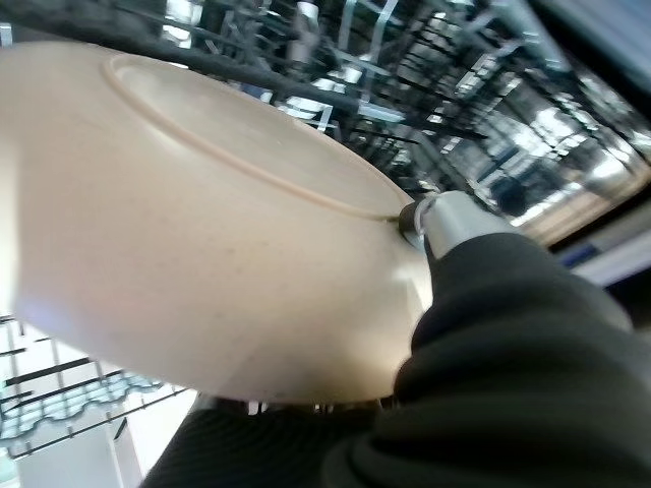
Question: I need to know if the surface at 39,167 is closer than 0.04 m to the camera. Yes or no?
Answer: no

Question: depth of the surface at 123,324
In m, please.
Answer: The surface at 123,324 sits about 0.060 m away.

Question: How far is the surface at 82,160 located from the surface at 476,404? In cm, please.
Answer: Estimated: 8.4 cm.

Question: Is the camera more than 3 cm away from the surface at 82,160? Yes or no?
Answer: yes

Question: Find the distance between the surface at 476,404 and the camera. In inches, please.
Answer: Close to 1.7 in.

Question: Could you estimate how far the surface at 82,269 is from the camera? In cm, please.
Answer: 6.0 cm or so.

